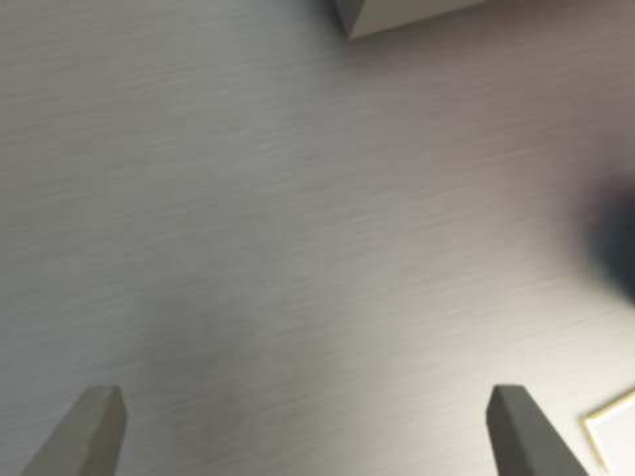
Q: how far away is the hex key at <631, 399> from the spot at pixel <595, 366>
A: 0.6 in
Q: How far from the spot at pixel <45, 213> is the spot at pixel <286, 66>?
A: 3.1 in
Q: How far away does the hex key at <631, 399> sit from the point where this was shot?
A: 6.9 in
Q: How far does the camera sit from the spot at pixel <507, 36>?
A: 7.0 in
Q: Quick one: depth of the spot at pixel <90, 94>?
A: 6.4 in
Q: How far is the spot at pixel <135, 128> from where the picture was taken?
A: 6.4 in
